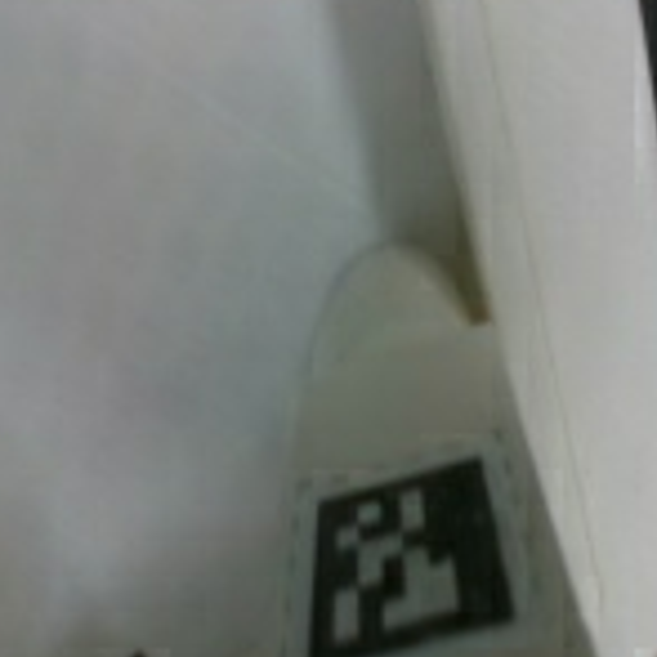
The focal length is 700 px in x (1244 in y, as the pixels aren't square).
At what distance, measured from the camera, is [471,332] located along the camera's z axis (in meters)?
0.109

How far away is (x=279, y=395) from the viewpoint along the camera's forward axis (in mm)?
142

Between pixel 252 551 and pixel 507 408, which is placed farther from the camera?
pixel 252 551

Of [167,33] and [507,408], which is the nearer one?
[507,408]

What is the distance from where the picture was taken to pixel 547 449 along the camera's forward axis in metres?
0.116

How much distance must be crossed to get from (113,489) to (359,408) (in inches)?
2.62

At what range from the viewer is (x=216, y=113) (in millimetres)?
132

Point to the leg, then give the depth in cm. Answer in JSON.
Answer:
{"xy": [422, 534], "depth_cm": 8.1}

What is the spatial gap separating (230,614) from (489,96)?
84mm

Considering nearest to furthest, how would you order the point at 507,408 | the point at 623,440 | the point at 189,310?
1. the point at 507,408
2. the point at 623,440
3. the point at 189,310

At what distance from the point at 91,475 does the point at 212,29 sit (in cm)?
5.7

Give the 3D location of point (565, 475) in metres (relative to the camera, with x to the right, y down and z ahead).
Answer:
(0.040, 0.014, 0.117)

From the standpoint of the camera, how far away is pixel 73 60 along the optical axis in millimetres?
131

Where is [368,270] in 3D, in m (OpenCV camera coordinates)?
(0.008, -0.006, 0.132)

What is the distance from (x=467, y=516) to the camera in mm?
81

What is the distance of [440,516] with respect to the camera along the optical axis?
3.24 inches

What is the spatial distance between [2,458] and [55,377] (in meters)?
0.015

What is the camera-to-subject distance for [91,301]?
5.47 inches
